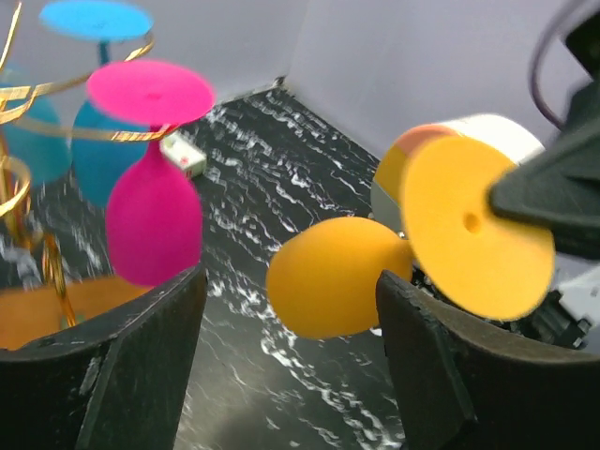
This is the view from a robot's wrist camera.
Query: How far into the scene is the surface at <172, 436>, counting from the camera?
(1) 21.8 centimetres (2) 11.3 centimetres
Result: (2) 11.3 centimetres
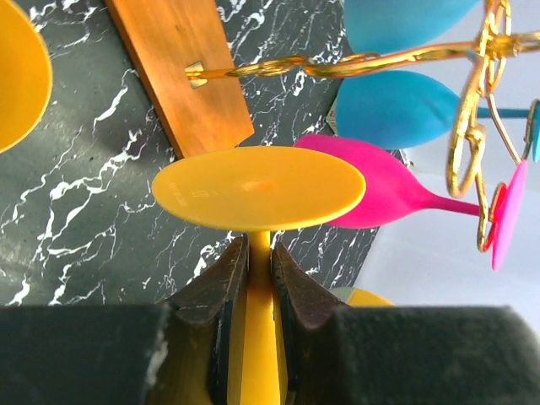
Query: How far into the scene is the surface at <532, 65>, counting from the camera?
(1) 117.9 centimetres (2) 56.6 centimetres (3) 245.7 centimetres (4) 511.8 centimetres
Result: (2) 56.6 centimetres
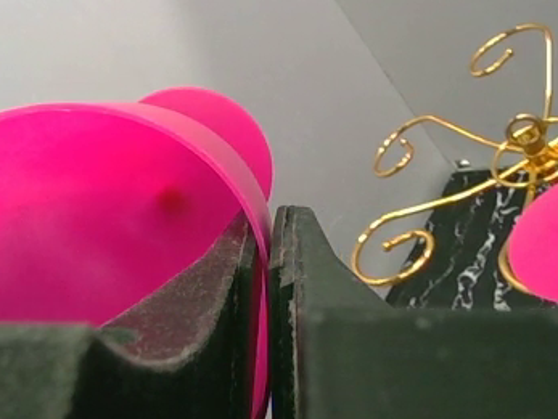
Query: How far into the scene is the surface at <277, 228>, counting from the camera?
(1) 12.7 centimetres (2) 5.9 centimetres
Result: (1) 12.7 centimetres
